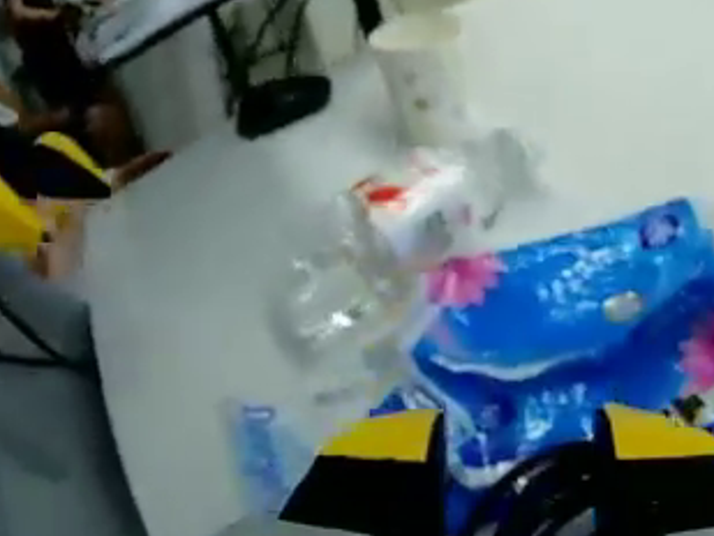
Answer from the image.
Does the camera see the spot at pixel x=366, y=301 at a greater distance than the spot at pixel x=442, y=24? No
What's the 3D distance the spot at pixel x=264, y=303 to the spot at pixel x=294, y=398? About 81 millimetres
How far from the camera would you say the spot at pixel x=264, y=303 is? About 292 millimetres
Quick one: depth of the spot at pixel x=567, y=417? About 167 millimetres
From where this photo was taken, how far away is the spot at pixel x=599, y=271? About 186 millimetres
